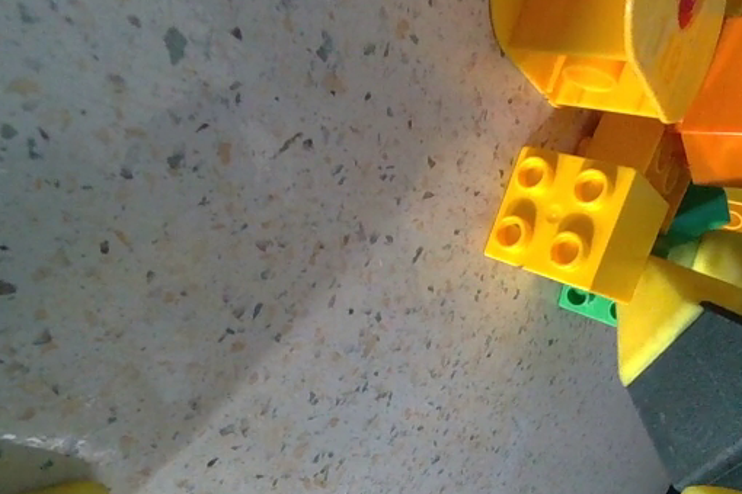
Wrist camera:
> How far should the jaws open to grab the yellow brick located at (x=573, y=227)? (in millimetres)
about 31 millimetres
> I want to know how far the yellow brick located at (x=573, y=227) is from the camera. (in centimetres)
about 14 centimetres
